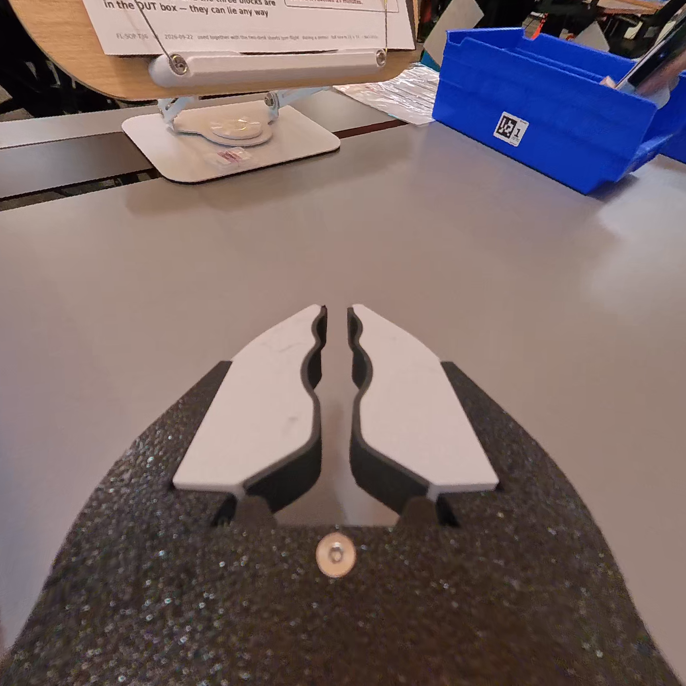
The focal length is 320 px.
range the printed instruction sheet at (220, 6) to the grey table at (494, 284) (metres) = 0.30
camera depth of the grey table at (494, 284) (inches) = 11
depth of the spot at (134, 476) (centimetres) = 6
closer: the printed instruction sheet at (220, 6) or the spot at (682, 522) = spot at (682, 522)
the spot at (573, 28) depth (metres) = 3.12
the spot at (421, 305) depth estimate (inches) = 10
